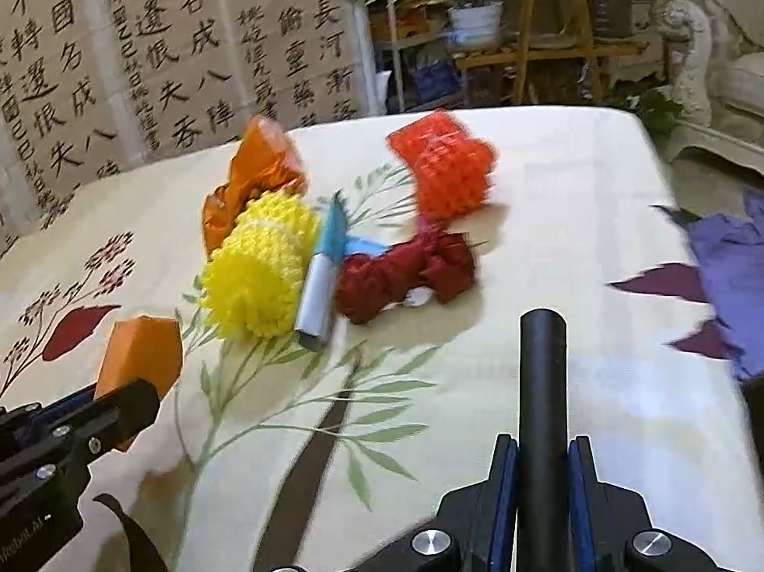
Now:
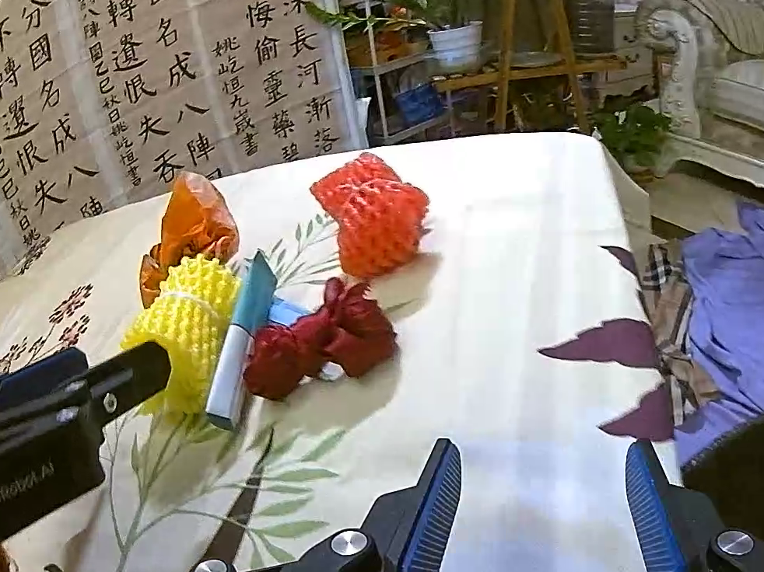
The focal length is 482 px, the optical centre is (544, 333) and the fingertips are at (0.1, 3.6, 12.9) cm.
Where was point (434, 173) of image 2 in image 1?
[496, 134]
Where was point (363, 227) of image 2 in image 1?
[442, 173]
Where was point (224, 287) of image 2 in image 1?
[306, 220]
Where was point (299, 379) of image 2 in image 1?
[384, 305]
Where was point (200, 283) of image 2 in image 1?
[284, 215]
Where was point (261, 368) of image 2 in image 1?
[354, 291]
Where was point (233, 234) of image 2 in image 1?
[301, 178]
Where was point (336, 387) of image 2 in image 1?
[422, 312]
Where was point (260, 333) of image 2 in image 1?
[348, 260]
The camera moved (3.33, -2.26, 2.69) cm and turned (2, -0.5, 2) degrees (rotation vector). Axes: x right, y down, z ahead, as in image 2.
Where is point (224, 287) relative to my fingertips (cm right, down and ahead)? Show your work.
Same point in image 1: (306, 220)
Lens distortion: too large to triangulate
Depth ~ 19.1 cm
Right of the camera ~ -15.2 cm
Down from the camera ~ -2.2 cm
From the fingertips = (right, down, depth) - fingertips = (-15.2, -2.2, 19.1) - (0.1, 3.6, 12.9) = (-15.3, -5.8, 6.2) cm
Is that point where the fingertips would close? no
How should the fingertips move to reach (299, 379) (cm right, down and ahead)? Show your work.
Same point in image 1: (384, 305)
Lens distortion: too large to triangulate
Depth ~ 17.9 cm
Right of the camera ~ -10.1 cm
Down from the camera ~ 1.9 cm
From the fingertips = (right, down, depth) - fingertips = (-10.1, 1.9, 17.9) - (0.1, 3.6, 12.9) = (-10.2, -1.7, 5.0) cm
Is that point where the fingertips would close? no
